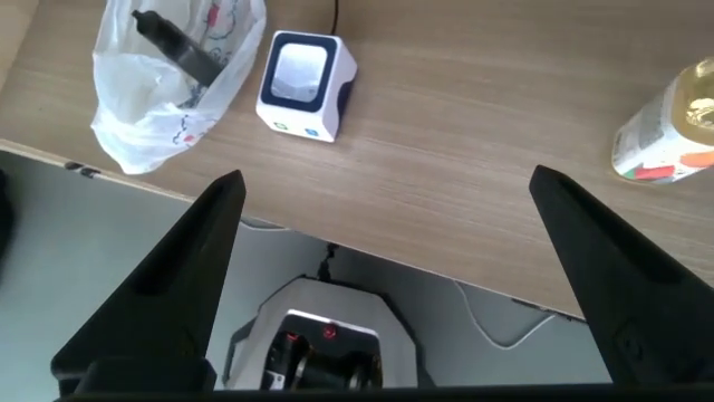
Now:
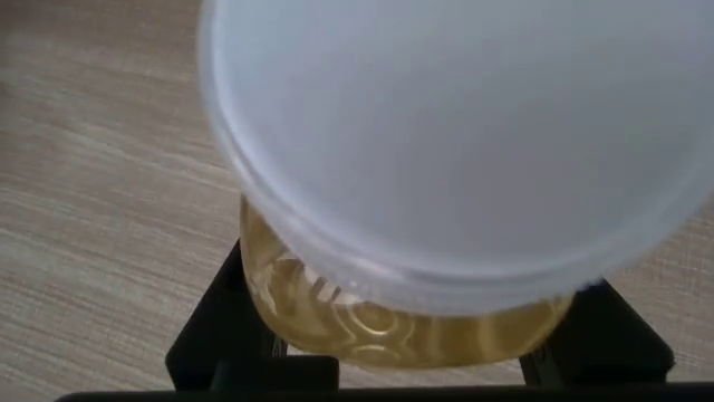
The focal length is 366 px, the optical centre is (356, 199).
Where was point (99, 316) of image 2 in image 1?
[436, 181]
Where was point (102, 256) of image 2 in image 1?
[431, 155]
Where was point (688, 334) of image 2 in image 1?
out of view
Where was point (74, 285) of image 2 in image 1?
[419, 169]
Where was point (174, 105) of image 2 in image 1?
[453, 79]
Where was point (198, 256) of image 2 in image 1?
[482, 151]
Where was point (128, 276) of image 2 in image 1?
[447, 163]
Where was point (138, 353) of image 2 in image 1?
[460, 196]
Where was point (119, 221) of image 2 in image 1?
[436, 138]
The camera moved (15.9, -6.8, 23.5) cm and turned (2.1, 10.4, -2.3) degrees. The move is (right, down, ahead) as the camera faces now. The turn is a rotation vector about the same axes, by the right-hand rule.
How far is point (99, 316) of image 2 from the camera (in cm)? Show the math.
Match in image 1: (436, 181)
Lens distortion: small
With the camera's turn undone = (436, 181) rotated by (-2.1, -10.4, 2.3) degrees = (369, 197)
Disparity in x = 369 - 99 = 270 px
Pixels from centre = 369 - 356 = 13 px
Depth = (focal length × move right - pixels from centre × move ahead) / disparity = (366 × 15.9 - 13 × 23.5) / 270 = (5819.4 - 305.5) / 270 = 5513.9 / 270 = 20.4 cm
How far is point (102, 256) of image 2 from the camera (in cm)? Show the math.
Match in image 1: (431, 155)
Lens distortion: small
With the camera's turn undone = (431, 155) rotated by (-2.1, -10.4, 2.3) degrees = (365, 171)
Disparity in x = 365 - 102 = 263 px
Pixels from centre = 365 - 356 = 9 px
Depth = (focal length × move right - pixels from centre × move ahead) / disparity = (366 × 15.9 - 9 × 23.5) / 263 = (5819.4 - 211.5) / 263 = 5607.9 / 263 = 21.3 cm
